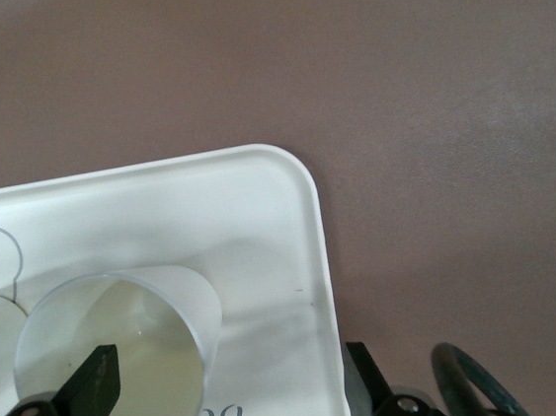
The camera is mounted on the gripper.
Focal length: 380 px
1. Check whether the tray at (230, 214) sits less than 0.1 meters away from the jaw tips. Yes or no?
Yes
2. Does reaching the cup at (158, 312) mean moving the hand left or right?
Left
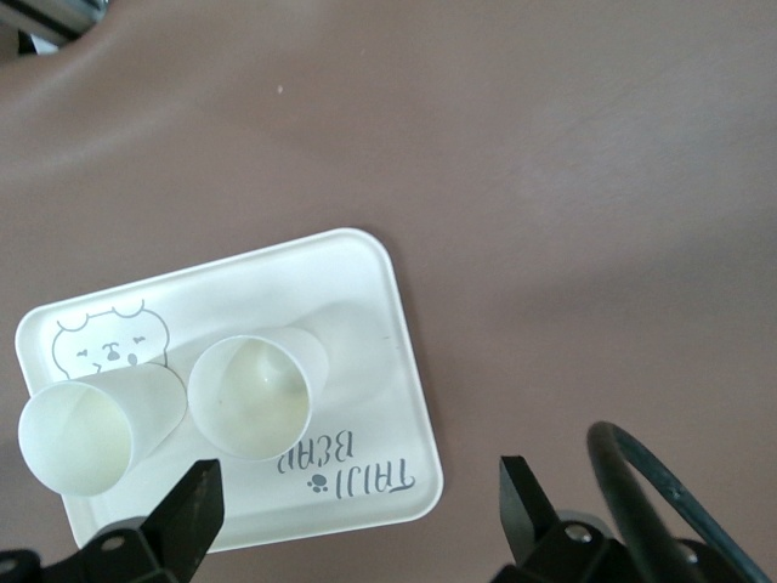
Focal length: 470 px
3. Check whether the cup at (88, 428) sits less than 0.1 meters away from the jaw tips. Yes or no?
No
